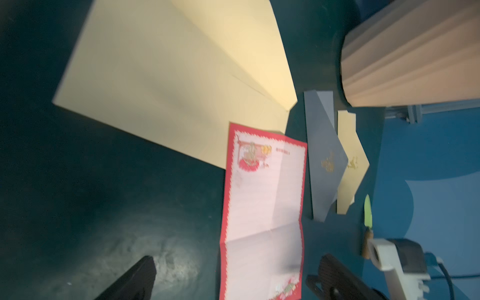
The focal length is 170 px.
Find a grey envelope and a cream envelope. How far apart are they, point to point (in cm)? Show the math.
Grey envelope: pixel (327, 156), depth ≈ 27.7 cm
Cream envelope: pixel (167, 75), depth ≈ 13.8 cm
Difference across the image ≈ 21.5 cm
Depth difference = 27.7 - 13.8 = 13.9 cm
Straight-line distance = √(difference across the image² + depth difference²) = √(21.5² + 13.9²) = 25.6 cm
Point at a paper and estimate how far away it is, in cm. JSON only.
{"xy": [262, 234], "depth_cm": 22.5}
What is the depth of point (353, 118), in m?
0.402
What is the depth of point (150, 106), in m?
0.132
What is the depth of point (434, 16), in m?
0.232
